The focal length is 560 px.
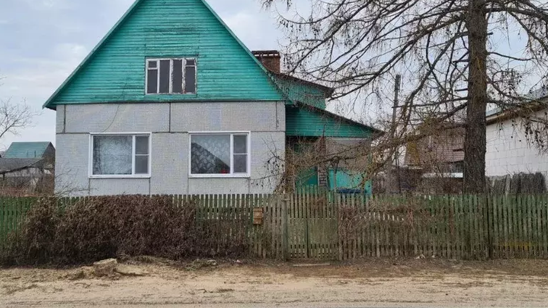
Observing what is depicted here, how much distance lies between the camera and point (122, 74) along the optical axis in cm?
1648

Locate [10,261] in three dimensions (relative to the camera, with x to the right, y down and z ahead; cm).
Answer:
(-536, 218, 1141)

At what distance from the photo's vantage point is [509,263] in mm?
11457

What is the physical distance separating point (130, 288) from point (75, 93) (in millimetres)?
8813

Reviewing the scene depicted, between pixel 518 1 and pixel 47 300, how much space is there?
11126 mm

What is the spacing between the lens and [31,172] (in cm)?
5781

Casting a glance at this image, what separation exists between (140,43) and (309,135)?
19.2ft

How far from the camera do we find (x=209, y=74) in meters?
16.4

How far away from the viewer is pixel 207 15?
54.6 ft

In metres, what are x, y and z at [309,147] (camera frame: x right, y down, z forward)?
(0.88, -0.16, 13.87)

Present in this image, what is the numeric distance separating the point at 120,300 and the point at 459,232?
693 cm

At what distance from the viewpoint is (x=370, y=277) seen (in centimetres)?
1042

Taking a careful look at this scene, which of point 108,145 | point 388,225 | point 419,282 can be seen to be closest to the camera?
point 419,282

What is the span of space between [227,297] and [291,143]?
31.9ft

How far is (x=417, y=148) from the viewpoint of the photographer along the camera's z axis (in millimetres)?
12527

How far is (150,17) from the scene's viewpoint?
16686 mm

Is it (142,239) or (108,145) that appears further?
(108,145)

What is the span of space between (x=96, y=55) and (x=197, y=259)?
814cm

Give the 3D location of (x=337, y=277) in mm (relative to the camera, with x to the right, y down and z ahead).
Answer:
(1147, 2244, 10335)

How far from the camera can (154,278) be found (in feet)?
33.3

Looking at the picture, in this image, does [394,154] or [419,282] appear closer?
[419,282]

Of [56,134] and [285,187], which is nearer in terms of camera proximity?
[285,187]

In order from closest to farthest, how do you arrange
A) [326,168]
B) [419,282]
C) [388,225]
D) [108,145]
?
1. [419,282]
2. [388,225]
3. [326,168]
4. [108,145]
